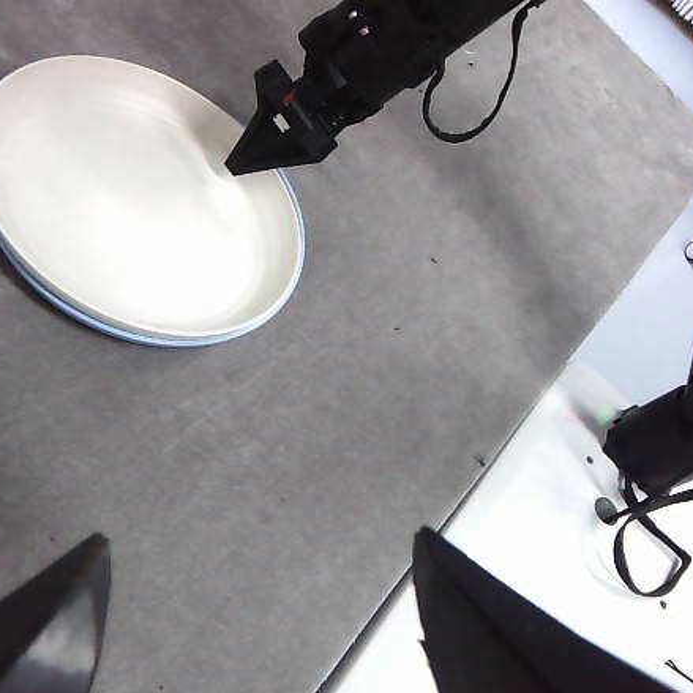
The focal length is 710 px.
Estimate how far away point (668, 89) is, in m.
0.844
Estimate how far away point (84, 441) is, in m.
0.379
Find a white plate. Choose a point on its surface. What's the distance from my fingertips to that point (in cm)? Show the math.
Where the fingertips would meet: pixel (270, 552), depth ≈ 12.3 cm
White plate: pixel (117, 209), depth ≈ 44.7 cm
Forward = object depth - fingertip depth = 44.7 - 12.3 = 32.4 cm
Right of the fingertips ≈ -9.2 cm
Down from the fingertips ≈ -13.6 cm
Straight-line distance = √(forward² + right² + down²) = √(32.4² + (-9.2)² + (-13.6)²) = 36.3 cm
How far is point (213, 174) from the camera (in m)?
0.492
